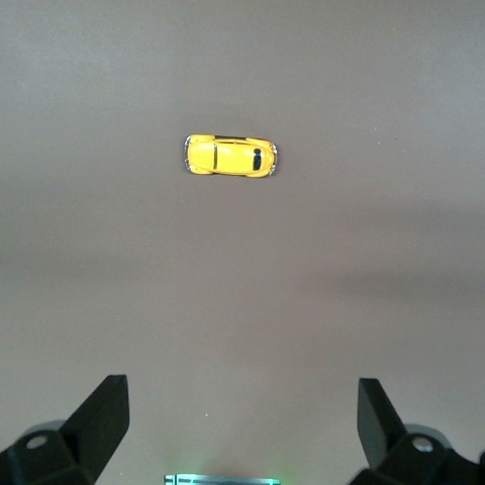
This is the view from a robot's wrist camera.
Q1. Estimate the distance from the fingertips to the yellow car. I need it in millimetres. A rough figure will do. Answer in JSON.
A1. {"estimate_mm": 347}

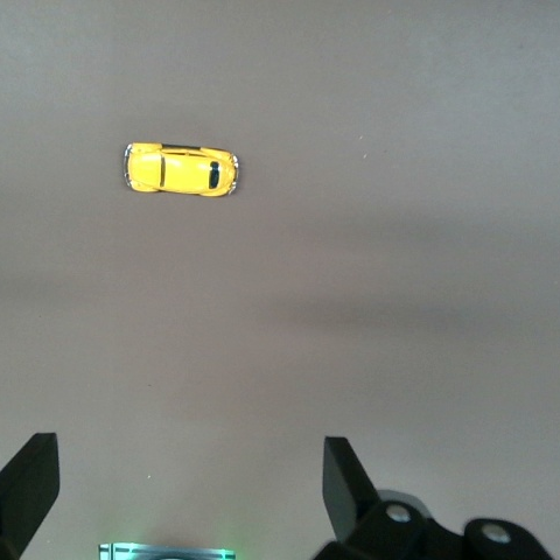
Q2. Estimate the distance from the fingertips to the yellow car. I need it in millimetres. A rough figure will do. Answer in JSON.
A2. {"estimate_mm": 312}

